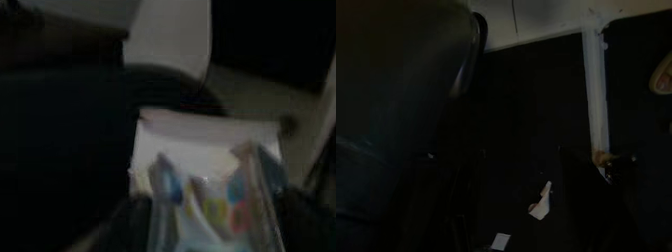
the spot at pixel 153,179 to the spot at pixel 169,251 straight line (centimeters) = 3.0
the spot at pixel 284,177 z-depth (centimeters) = 11.0
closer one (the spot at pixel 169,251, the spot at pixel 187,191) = spot at pixel 169,251
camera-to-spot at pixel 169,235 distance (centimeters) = 10.1
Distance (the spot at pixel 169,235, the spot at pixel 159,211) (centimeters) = 0.9
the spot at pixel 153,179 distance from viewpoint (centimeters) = 12.0
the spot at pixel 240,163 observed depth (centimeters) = 12.4
